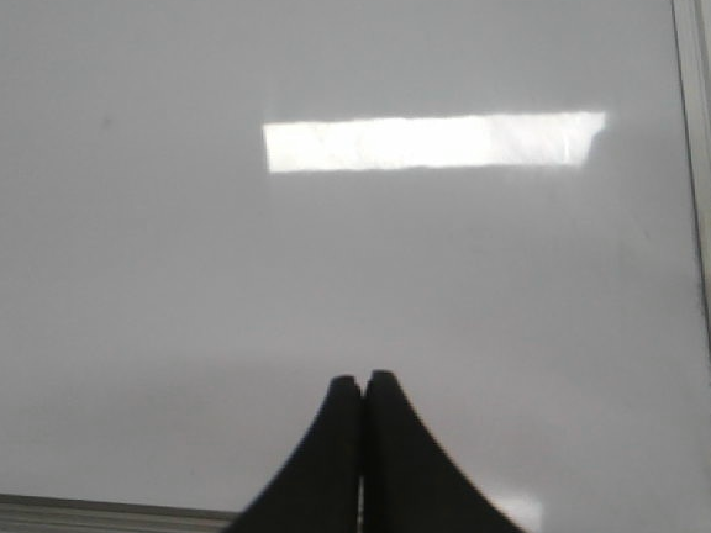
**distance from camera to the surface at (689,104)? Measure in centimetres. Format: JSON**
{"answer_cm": 25.8}

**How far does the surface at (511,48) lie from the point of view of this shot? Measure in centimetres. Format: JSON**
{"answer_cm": 26.3}

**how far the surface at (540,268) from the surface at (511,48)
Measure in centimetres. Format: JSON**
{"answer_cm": 10.0}

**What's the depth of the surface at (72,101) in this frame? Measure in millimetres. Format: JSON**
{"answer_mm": 258}

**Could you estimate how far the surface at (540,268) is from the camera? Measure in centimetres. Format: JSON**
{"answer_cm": 23.6}

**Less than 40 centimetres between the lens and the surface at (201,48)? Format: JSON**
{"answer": true}

